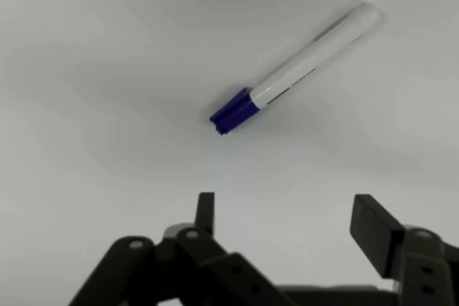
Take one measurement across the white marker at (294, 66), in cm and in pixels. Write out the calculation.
Physical size: about 1.7 cm
Edges: (290, 60), (303, 78)
Apparent size = sqrt((303 - 290)^2 + (78 - 60)^2) = 22 px
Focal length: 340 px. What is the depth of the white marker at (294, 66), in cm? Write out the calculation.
Distance = focal length * physical size / apparent size = 340 * 1.7 / 22 = 26.3 cm
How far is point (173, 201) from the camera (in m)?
0.338
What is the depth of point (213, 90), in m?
0.261
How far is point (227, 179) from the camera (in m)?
0.315
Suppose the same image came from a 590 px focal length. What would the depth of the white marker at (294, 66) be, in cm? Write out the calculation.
Distance = focal length * physical size / apparent size = 590 * 1.7 / 22 = 45.6 cm
